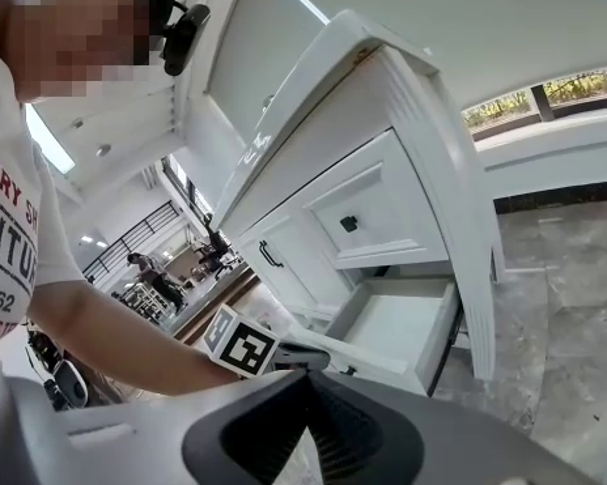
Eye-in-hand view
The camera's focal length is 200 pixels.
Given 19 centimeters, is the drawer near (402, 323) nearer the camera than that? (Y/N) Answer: N.
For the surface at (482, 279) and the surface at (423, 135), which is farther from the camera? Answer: The surface at (482, 279).
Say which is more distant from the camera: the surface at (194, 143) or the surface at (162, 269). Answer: The surface at (162, 269).
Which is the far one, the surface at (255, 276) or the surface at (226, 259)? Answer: The surface at (226, 259).
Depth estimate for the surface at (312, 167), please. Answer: 39 centimeters.
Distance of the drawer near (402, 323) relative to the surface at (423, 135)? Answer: 38 centimeters.
